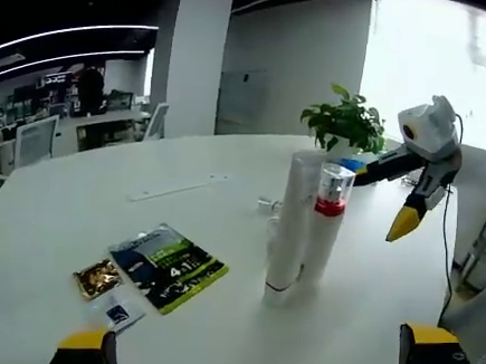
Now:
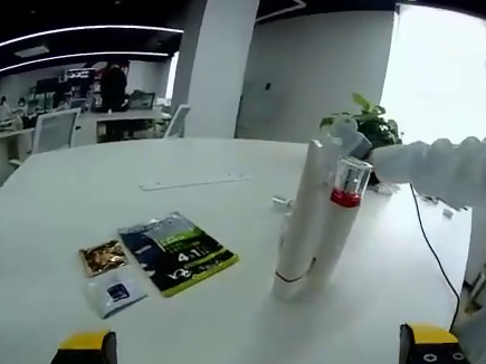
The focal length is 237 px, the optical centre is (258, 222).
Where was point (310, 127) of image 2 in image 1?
[290, 118]
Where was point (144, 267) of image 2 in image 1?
[139, 285]
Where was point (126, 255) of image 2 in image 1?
[120, 274]
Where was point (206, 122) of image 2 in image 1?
[185, 119]
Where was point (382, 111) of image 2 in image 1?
[362, 99]
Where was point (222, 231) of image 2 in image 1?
[210, 240]
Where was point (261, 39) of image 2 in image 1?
[238, 31]
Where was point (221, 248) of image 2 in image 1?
[211, 259]
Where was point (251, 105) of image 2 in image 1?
[230, 98]
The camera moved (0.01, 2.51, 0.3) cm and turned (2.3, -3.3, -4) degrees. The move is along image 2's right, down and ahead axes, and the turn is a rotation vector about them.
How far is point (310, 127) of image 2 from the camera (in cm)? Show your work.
Match in image 1: (290, 118)
Lens distortion: too large to triangulate
Estimated depth ≈ 279.9 cm
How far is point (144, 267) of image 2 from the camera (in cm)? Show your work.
Match in image 1: (139, 285)
Lens distortion: too large to triangulate
Estimated depth ≈ 27.0 cm
